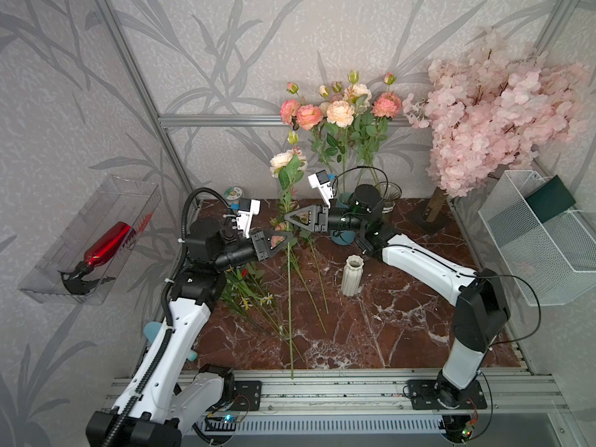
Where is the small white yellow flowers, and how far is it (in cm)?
(243, 304), 85.4 cm
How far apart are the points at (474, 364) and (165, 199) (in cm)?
110.4
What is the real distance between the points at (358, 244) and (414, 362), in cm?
44.9
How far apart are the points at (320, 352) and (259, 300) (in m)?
0.248
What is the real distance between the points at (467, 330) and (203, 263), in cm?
50.1
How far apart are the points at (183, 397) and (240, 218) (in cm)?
36.9
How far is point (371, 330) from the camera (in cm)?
86.9
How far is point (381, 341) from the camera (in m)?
0.850
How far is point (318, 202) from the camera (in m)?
1.239
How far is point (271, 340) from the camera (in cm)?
85.1
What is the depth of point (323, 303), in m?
0.926
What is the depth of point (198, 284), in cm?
51.3
